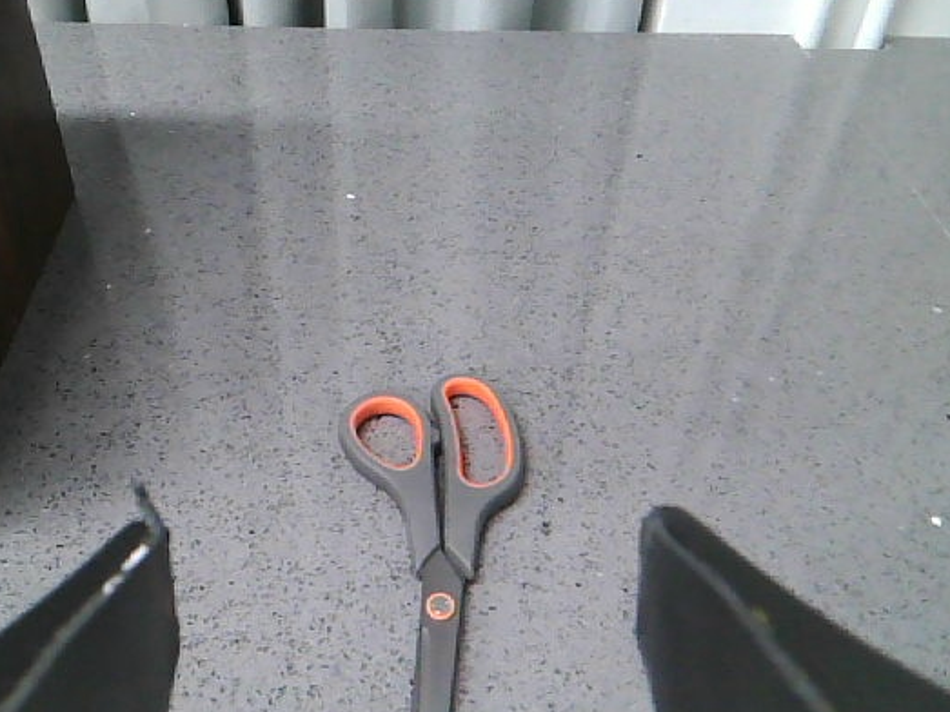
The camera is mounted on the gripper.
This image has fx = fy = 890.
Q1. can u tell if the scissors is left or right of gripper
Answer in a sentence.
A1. Relative to the gripper, the scissors is on the right.

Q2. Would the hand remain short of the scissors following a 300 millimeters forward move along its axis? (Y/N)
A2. N

